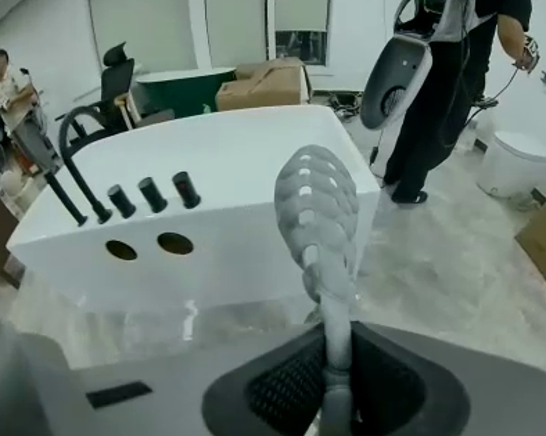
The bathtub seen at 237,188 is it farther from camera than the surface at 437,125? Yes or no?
No.

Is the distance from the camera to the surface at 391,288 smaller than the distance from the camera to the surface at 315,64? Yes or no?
Yes.

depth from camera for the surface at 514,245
76.1 cm.

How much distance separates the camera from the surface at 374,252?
97.3 cm.

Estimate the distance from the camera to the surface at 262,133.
79.1 cm.

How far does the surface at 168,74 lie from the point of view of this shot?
256.1 cm.

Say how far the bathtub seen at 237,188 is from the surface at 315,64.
320.3 cm.

